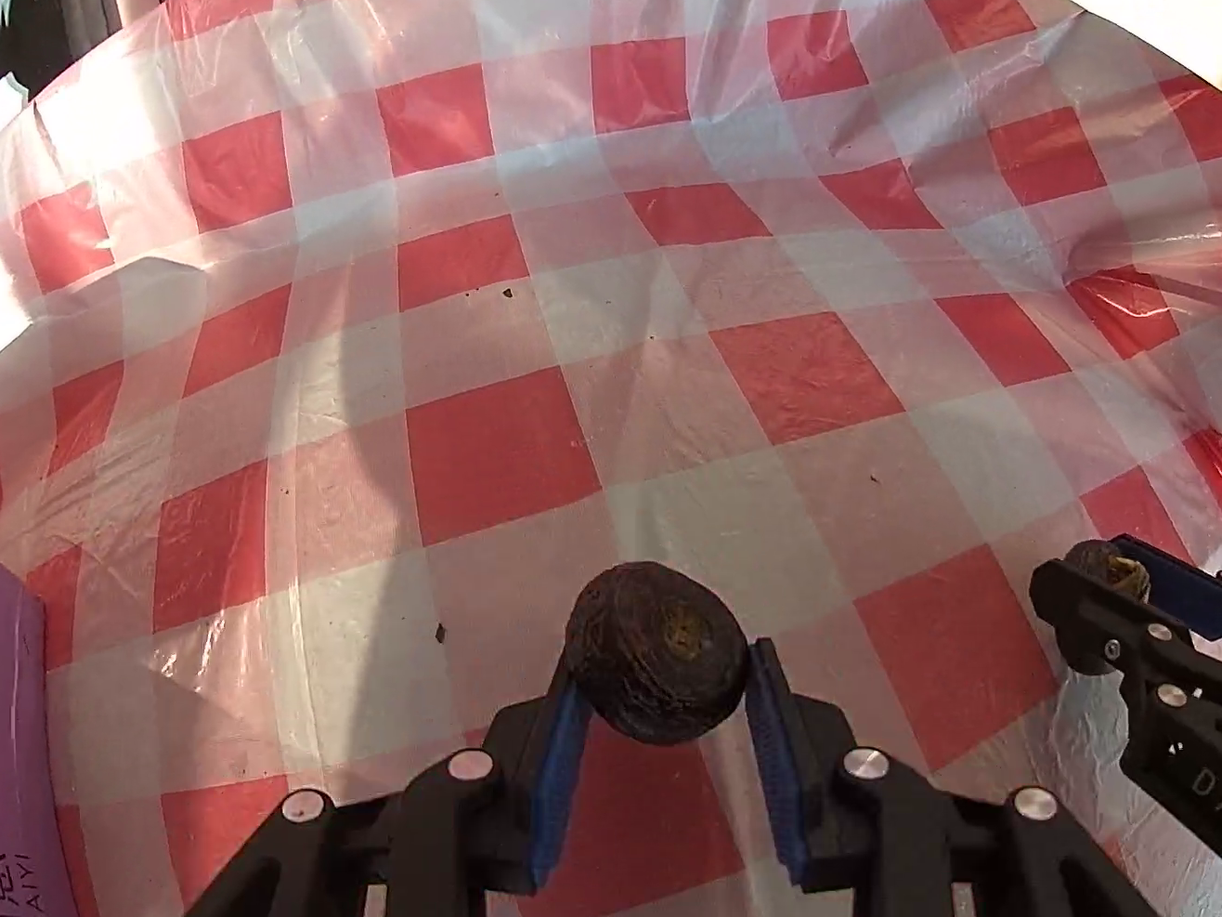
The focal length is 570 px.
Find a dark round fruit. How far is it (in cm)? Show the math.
Pixel: (656, 650)
Edges: (587, 584), (722, 719)
Apparent size = sqrt((722 - 587)**2 + (719 - 584)**2) = 191 px
True size ~ 3.7 cm
Depth = focal length * true size / apparent size = 570 * 3.7 / 191 = 11.0 cm
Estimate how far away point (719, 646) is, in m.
0.111
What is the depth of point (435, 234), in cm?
23.1
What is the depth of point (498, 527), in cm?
16.2
